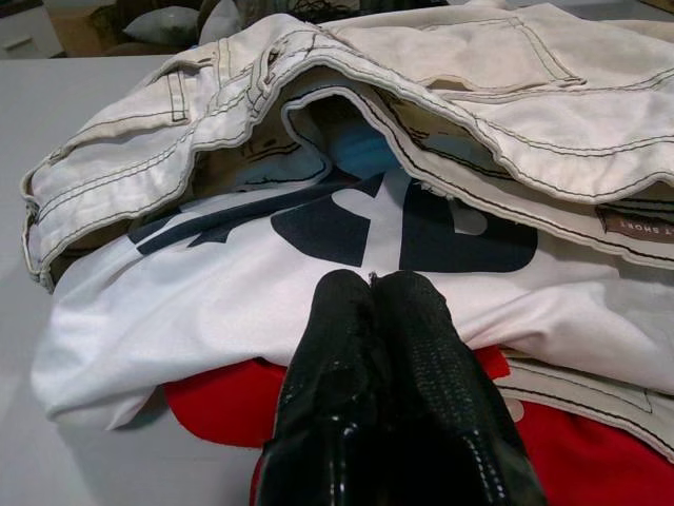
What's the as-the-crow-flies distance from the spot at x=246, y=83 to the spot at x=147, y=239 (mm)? 92 mm
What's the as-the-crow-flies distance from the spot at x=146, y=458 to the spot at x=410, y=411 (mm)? 170 mm
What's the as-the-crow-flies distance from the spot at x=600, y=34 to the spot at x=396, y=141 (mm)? 196 mm
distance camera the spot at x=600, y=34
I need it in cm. 26.9 cm
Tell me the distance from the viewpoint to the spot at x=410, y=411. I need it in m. 0.059 m
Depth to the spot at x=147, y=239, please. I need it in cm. 19.5 cm
